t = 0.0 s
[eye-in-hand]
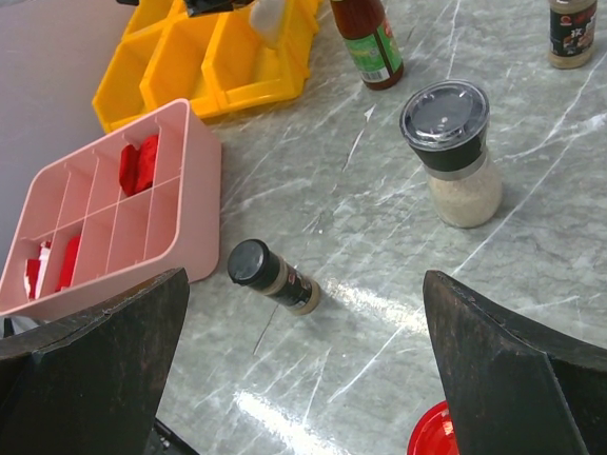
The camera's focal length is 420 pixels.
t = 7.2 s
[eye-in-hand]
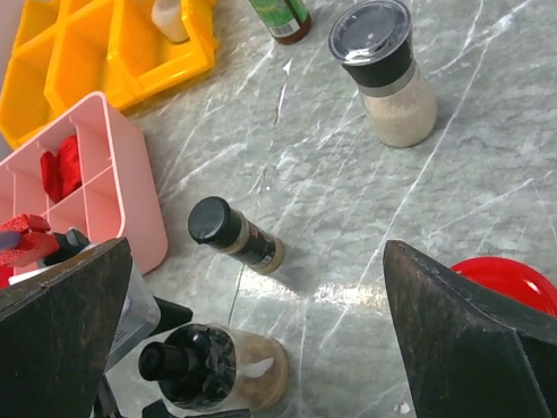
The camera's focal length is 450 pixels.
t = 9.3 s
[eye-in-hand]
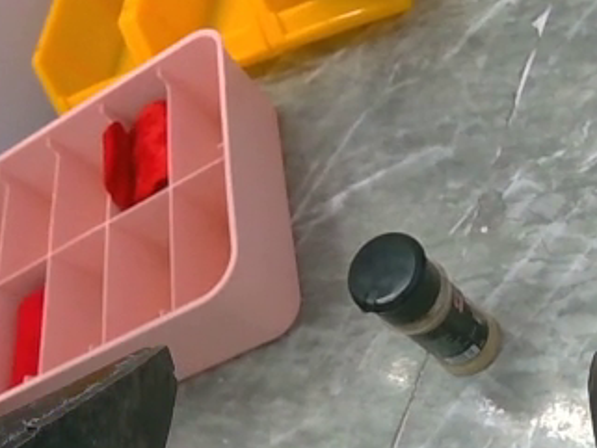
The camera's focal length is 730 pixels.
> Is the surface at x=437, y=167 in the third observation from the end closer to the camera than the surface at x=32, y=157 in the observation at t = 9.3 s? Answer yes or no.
yes
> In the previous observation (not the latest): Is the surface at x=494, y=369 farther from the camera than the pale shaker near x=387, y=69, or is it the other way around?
the pale shaker near x=387, y=69
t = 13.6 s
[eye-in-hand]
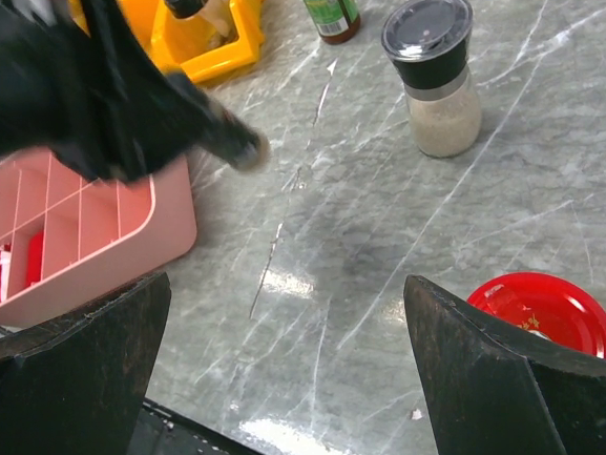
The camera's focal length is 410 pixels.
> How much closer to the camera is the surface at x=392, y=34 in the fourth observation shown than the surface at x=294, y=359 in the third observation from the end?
3.8 inches
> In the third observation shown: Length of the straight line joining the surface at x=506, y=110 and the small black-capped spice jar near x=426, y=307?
7.6 inches
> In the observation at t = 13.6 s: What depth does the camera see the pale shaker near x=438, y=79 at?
11.9 inches
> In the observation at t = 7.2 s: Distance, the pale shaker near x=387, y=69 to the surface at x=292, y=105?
7.5 inches
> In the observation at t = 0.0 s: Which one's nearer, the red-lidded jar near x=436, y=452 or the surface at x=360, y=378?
the red-lidded jar near x=436, y=452
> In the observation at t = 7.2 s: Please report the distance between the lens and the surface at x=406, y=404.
13.5 inches
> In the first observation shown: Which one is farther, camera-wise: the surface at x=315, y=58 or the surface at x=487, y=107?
the surface at x=315, y=58
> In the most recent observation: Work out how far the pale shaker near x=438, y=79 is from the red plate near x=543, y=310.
7.3 inches
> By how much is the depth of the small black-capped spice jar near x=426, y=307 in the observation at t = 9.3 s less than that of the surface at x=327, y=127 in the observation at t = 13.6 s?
4.8 inches
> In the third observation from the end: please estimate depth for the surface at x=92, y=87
27.1 inches
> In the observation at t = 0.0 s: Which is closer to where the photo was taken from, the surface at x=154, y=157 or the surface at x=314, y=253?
the surface at x=314, y=253
